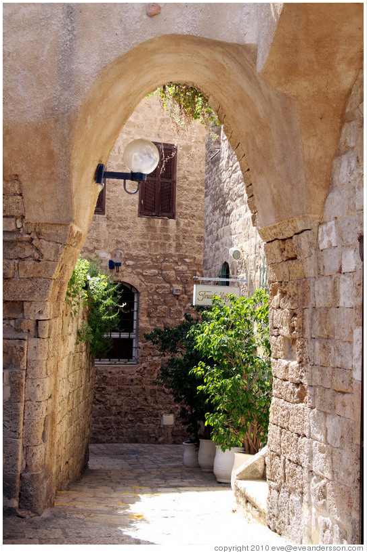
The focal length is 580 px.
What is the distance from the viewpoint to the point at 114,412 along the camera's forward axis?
1137 centimetres

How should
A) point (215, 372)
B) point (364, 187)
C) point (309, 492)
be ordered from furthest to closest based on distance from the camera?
point (215, 372), point (309, 492), point (364, 187)

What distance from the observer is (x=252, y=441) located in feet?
22.7

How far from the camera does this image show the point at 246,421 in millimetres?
6332

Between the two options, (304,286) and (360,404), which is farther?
(304,286)

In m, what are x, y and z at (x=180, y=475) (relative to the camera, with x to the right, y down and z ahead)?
(-0.04, 2.73, 8.00)

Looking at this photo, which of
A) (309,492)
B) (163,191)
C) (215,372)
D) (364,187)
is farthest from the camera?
(163,191)

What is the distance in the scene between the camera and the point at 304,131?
411 centimetres

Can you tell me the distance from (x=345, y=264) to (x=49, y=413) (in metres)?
2.74

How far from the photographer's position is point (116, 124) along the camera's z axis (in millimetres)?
5250

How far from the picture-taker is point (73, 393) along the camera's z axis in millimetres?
6593

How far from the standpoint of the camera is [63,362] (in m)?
5.70

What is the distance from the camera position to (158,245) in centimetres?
1190

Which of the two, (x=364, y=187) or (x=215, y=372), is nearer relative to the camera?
(x=364, y=187)

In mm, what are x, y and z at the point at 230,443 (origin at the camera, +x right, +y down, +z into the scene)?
(510, 1814, 6317)

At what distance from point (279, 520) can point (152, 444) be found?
711 cm

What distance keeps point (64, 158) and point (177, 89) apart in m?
2.14

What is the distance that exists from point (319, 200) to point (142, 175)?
71.4 inches

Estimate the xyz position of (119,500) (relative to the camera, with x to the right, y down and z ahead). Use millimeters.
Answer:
(-626, 2193, 5699)

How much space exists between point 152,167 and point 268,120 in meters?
1.33

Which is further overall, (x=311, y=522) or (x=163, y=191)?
(x=163, y=191)

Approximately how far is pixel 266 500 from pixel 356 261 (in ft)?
7.79

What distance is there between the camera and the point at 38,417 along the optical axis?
4652 mm
